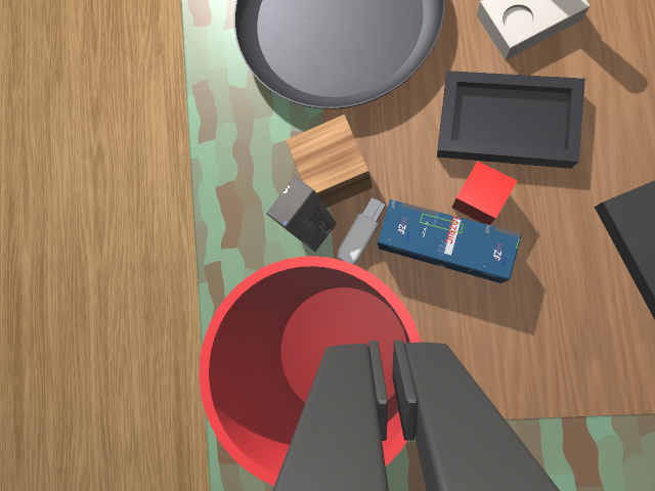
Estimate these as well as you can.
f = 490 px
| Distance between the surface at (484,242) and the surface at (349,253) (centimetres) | 9.7 |
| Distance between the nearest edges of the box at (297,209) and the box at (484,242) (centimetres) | 3.7 |
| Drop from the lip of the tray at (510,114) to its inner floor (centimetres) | 0.8 |
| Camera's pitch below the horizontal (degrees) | 78 |
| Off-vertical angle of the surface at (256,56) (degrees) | 59 |
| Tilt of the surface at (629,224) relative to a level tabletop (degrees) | 0 |
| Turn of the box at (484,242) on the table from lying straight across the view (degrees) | 17 |
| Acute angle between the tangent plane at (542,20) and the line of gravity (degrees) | 90 |
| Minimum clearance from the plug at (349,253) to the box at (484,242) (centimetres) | 0.4 |
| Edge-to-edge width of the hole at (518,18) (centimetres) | 2.3 |
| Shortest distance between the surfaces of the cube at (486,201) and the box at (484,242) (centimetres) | 0.6 |
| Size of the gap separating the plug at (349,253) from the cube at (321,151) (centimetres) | 0.9 |
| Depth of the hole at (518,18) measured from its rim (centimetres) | 0.3 |
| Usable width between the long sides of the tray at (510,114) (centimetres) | 4.7 |
